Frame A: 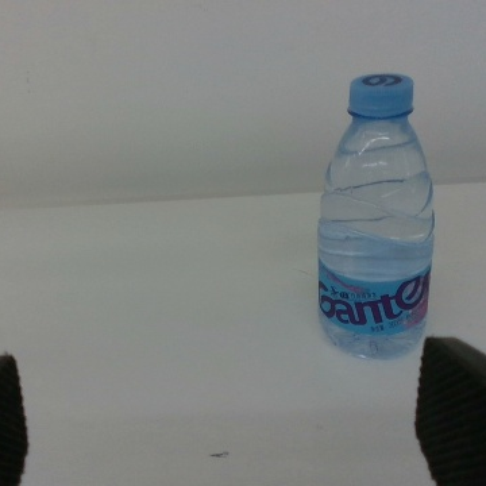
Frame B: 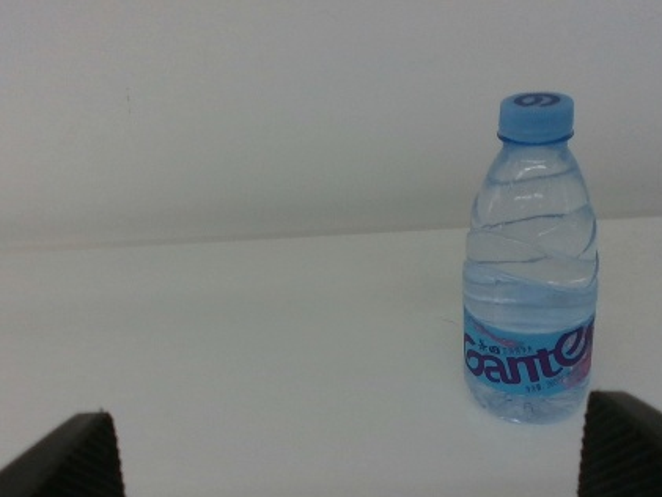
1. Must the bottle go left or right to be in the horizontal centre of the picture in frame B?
left
